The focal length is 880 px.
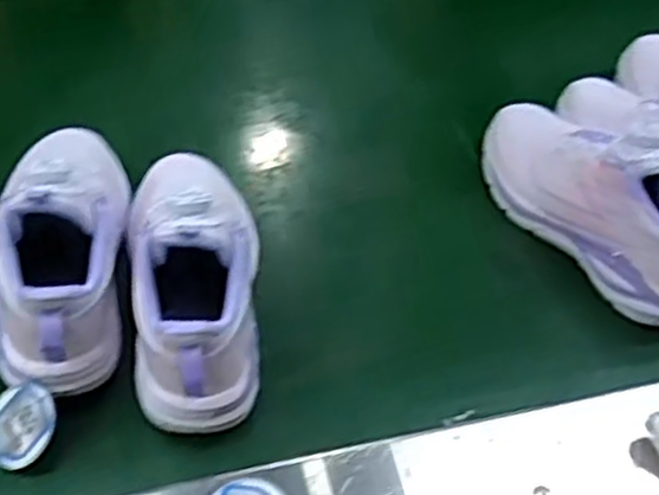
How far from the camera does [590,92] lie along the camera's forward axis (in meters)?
0.772

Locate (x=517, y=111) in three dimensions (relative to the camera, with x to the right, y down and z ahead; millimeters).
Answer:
(155, -112, 737)

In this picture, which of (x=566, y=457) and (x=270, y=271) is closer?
(x=566, y=457)

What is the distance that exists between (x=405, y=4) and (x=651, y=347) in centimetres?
43.1

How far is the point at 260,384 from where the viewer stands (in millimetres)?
564

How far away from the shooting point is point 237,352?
0.531m

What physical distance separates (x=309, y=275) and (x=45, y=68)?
1.483 feet

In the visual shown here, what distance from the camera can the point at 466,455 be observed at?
527mm

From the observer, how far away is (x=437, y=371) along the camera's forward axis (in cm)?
63.1

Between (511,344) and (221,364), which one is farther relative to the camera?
(511,344)

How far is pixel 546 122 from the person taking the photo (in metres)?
0.715

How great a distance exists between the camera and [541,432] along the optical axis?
0.547 meters

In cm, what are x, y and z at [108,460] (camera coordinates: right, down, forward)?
(-13.4, 12.8, 52.6)

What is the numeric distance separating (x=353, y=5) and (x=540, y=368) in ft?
1.434

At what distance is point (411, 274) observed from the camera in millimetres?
669

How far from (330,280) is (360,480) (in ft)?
0.600

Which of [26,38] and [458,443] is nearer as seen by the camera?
[458,443]

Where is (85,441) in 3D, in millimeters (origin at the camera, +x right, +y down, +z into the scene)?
(-149, 118, 532)

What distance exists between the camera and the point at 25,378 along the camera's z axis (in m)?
0.529

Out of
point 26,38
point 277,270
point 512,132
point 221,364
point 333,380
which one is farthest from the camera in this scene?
point 26,38

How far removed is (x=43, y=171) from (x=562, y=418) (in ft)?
1.167

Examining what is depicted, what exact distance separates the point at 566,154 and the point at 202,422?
34.3cm

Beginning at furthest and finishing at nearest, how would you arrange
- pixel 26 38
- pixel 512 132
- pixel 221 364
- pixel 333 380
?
1. pixel 26 38
2. pixel 512 132
3. pixel 333 380
4. pixel 221 364
